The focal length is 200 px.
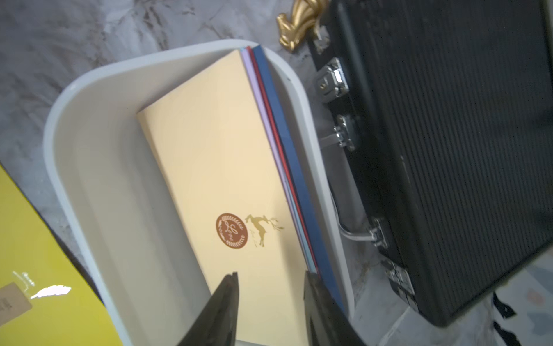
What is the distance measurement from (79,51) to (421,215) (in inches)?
12.43

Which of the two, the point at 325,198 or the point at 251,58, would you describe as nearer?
the point at 251,58

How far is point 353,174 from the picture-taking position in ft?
0.686

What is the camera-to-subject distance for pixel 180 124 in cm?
14.1

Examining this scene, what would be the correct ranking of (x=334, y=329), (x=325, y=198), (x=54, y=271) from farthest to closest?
(x=54, y=271), (x=325, y=198), (x=334, y=329)

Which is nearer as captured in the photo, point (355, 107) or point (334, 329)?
point (334, 329)

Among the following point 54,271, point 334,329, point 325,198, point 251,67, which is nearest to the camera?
point 334,329

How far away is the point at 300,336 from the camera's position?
15.4 centimetres

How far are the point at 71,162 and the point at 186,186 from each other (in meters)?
0.067

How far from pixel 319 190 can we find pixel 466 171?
0.462 ft

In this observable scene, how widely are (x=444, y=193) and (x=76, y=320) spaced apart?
34.9 cm

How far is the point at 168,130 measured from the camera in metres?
0.147

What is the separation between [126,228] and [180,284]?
0.273 feet

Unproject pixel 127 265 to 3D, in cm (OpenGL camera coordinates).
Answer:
(-10.5, -6.1, -13.5)

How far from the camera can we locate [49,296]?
17.0cm

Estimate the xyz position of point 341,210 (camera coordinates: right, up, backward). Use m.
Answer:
(0.074, -0.039, -0.225)

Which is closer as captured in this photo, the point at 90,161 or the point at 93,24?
the point at 90,161

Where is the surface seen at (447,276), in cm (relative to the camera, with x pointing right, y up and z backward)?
(15.7, -8.9, -18.6)

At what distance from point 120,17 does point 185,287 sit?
235mm

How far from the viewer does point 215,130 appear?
0.429ft

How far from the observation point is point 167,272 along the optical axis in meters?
0.176

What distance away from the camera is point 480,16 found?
16.6 cm

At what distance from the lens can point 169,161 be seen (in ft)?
0.510
